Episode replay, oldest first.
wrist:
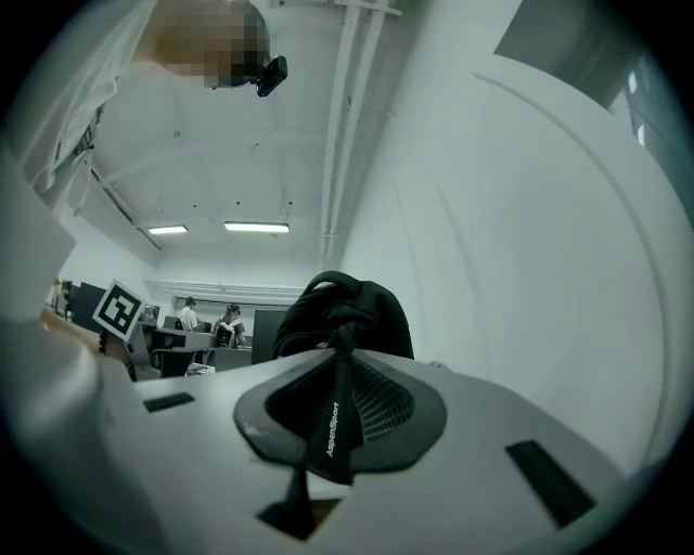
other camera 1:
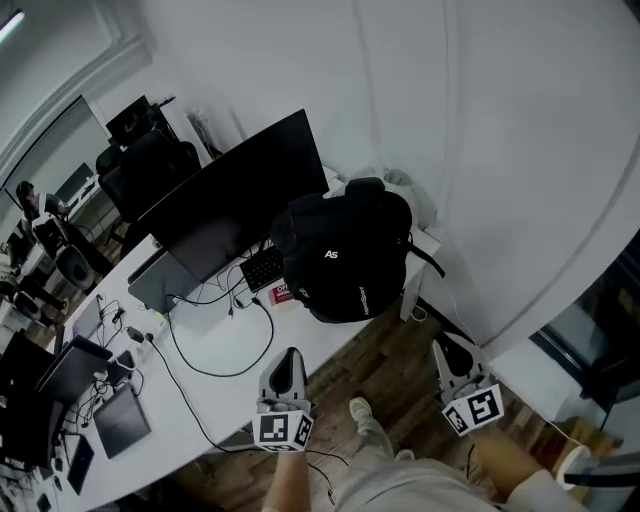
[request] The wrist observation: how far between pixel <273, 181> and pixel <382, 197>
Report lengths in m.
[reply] Approximately 1.92 meters.
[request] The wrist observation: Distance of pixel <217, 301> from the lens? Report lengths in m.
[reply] Approximately 3.19 meters.
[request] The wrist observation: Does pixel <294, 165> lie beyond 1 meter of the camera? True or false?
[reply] True.
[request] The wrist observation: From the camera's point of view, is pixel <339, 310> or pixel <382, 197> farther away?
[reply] Pixel <382, 197>.
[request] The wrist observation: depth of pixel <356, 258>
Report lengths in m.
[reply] Approximately 2.16 meters.
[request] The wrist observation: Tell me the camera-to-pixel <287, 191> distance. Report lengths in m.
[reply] Approximately 2.45 meters.
